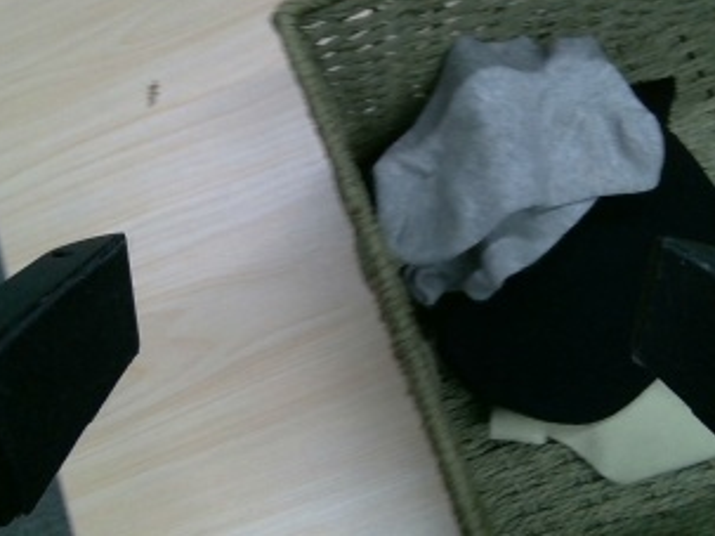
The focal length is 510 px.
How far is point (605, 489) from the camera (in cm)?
22.8
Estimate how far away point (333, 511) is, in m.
0.247
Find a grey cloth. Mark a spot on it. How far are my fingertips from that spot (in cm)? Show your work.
Where the fingertips would meet: pixel (395, 262), depth ≈ 11.2 cm
Grey cloth: pixel (520, 161), depth ≈ 17.7 cm
Ahead = object depth - fingertip depth = 17.7 - 11.2 = 6.5 cm
Right of the fingertips ≈ 4.9 cm
Down from the fingertips ≈ -3.3 cm
Distance = √(ahead² + right² + down²) = √(6.5² + 4.9² + (-3.3)²) = 8.8 cm
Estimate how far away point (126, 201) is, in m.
0.283
